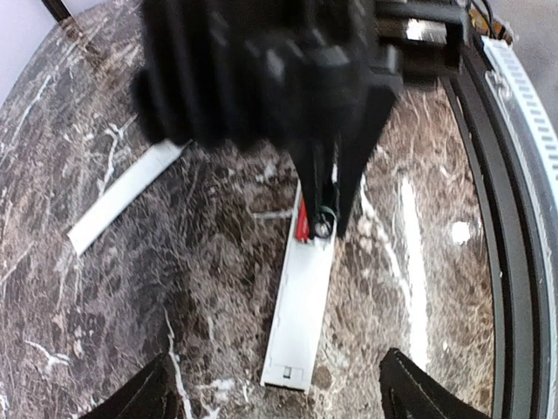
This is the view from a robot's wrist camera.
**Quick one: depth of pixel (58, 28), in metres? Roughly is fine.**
0.46 metres

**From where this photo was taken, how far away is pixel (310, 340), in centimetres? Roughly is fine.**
16 centimetres

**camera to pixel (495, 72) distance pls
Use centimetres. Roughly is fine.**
24 centimetres

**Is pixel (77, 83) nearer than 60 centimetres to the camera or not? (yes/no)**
yes

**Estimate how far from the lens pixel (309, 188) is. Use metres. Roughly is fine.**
0.13 metres

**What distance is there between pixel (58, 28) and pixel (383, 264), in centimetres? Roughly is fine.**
76 centimetres

